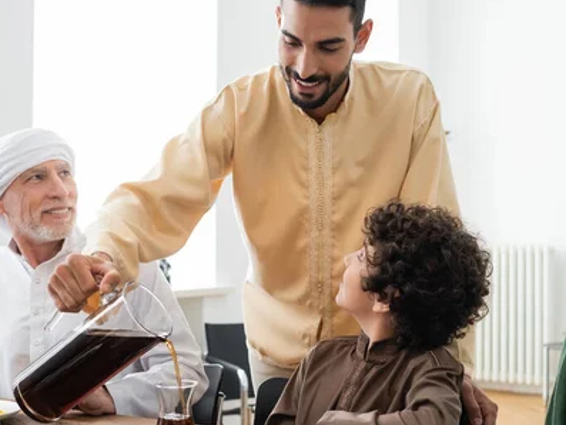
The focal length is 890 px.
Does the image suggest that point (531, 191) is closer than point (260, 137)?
No

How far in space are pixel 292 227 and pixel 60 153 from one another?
27.6 inches

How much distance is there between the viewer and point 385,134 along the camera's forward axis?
2250 millimetres

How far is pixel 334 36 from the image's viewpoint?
2.10 meters

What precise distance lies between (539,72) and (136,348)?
588cm

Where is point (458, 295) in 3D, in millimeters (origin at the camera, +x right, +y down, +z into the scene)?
(360, 171, 1827)

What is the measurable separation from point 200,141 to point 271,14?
10.6 feet

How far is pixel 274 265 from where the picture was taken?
2.27m

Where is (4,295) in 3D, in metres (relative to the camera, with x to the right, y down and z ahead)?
(-0.75, 0.22, 2.42)

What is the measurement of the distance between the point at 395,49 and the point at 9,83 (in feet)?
13.0

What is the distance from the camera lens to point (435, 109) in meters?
2.28

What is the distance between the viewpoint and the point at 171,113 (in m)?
4.93

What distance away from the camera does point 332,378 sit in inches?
75.4

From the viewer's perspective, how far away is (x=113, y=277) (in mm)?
1626

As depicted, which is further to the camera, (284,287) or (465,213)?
(465,213)

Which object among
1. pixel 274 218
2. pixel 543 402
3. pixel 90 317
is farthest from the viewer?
pixel 543 402

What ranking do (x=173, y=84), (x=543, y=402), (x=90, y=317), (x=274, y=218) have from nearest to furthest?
(x=90, y=317)
(x=274, y=218)
(x=173, y=84)
(x=543, y=402)

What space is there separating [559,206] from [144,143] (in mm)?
3374

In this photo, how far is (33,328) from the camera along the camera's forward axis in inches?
92.4

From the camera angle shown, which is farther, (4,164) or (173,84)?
(173,84)

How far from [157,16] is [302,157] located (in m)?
2.87

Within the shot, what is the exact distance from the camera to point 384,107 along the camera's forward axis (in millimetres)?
2264

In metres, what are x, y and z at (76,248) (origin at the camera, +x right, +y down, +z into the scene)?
(-0.56, 0.10, 2.43)
